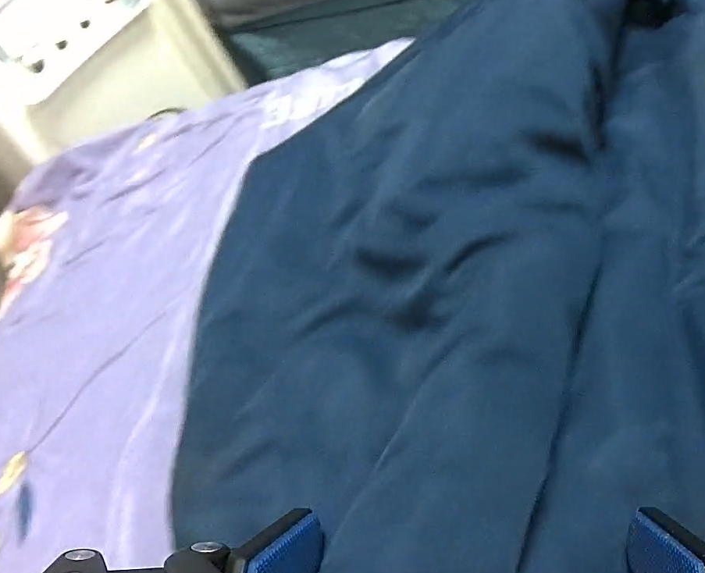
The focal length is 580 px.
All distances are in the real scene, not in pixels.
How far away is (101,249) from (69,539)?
0.977 feet

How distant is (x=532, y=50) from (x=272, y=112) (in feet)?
1.124

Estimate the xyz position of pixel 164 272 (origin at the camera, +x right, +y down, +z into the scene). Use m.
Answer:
(-0.156, -0.016, 0.473)

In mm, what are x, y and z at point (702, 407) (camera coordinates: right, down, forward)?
(124, 41, 181)

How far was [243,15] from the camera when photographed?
3.973ft

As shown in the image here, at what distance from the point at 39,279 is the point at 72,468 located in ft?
0.941

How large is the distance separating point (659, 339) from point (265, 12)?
120.8 cm

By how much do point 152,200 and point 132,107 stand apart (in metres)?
0.340

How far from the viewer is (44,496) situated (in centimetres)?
37.0

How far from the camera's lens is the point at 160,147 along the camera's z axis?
63.6cm

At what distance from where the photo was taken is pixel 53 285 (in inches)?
21.91

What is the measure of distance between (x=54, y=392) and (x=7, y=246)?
36.7 cm

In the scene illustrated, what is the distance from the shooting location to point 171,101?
33.50 inches

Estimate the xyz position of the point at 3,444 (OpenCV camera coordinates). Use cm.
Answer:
(-31.0, 11.7, 43.4)

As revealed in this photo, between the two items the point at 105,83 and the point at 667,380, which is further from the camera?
the point at 105,83

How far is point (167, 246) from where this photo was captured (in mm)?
497

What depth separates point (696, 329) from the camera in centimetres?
20.3

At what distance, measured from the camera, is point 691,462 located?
0.550 ft

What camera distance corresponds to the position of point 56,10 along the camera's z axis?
0.729 meters
